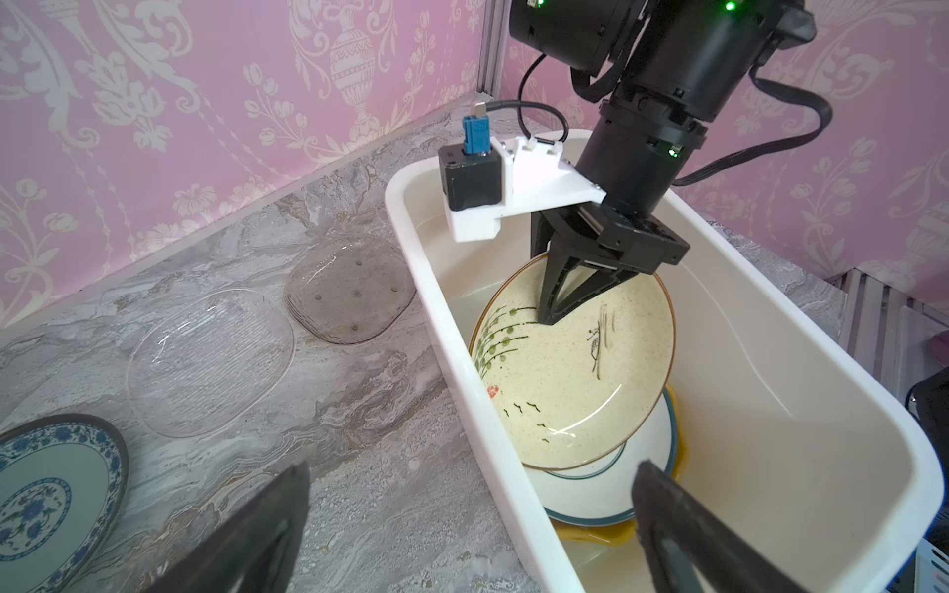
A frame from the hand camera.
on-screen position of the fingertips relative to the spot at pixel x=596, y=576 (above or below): Above.
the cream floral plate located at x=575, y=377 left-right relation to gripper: Right.
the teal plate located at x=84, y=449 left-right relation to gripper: Left.
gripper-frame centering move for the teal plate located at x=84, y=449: 34.7 centimeters to the left and 16.5 centimeters down.
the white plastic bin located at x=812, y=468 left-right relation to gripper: Right.
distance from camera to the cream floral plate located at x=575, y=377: 27.2 centimeters.
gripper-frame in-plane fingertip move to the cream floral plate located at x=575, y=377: 8.5 centimeters to the right and 9.4 centimeters down.
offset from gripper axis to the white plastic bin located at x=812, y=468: 22.6 centimeters to the right and 10.9 centimeters down.
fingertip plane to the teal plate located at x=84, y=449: 14.3 centimeters.
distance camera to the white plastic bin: 21.9 centimeters.
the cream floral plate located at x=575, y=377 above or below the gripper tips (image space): Above.
